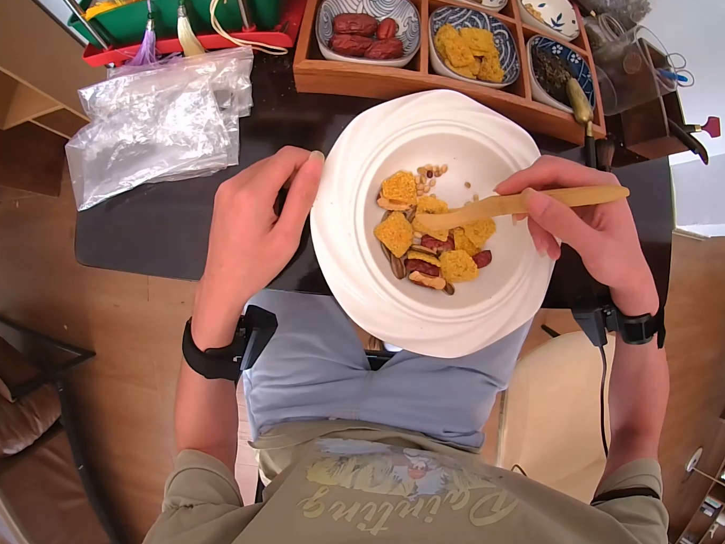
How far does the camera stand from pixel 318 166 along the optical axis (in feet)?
0.74

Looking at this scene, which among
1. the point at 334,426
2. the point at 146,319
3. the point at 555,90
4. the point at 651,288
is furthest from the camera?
the point at 146,319

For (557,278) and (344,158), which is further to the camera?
(557,278)

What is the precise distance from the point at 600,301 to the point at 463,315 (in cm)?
14.0

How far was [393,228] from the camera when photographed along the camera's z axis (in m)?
0.27

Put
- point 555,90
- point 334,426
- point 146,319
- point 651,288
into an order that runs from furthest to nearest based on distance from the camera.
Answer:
point 146,319 → point 334,426 → point 555,90 → point 651,288

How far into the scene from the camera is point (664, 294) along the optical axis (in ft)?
1.15

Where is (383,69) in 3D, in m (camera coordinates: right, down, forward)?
(0.016, -0.166, 0.233)

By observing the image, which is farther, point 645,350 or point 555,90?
point 555,90

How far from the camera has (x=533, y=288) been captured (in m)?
0.26

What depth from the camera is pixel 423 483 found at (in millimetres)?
271

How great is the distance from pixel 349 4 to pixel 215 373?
36.7 cm

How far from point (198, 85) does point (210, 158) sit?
69mm

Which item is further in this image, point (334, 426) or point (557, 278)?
point (334, 426)

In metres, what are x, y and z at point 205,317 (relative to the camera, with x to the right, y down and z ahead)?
(-0.128, 0.037, 0.244)

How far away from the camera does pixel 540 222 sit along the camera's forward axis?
0.20 m

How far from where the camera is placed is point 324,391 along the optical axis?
1.508 ft

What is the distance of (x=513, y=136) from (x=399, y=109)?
10.4 cm

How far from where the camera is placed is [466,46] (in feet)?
0.81

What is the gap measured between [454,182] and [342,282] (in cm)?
13.7

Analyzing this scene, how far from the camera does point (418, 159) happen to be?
0.895 ft

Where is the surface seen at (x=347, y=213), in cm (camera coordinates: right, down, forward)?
(-1.1, -4.3, 24.1)

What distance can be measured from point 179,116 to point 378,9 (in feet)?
0.70
